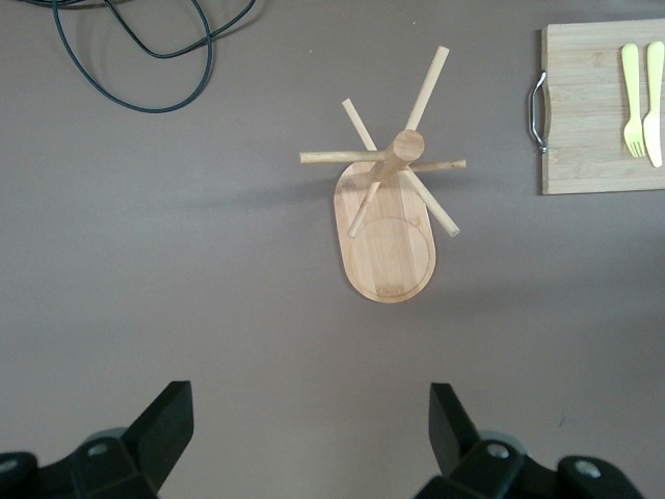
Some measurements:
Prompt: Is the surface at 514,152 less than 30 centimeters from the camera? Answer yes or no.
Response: no

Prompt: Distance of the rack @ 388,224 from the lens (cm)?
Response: approx. 59.6 centimeters

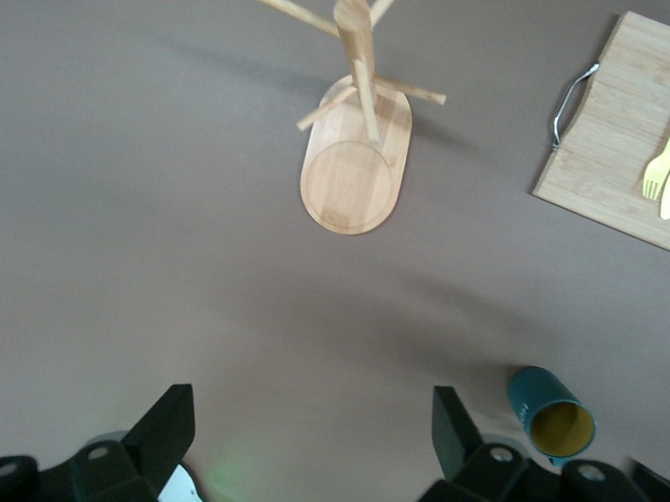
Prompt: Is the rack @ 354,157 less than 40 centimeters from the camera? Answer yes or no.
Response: no

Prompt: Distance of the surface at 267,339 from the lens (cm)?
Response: approx. 62.9 centimeters

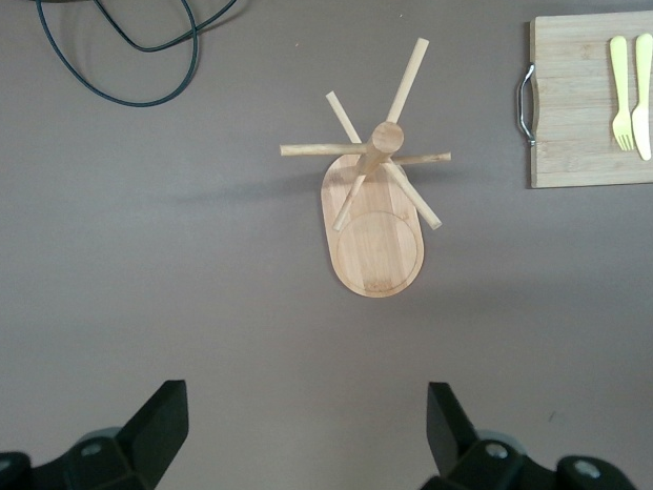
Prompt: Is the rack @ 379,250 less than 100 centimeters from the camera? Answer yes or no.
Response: yes

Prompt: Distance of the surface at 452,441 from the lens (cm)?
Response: approx. 11.5 centimeters

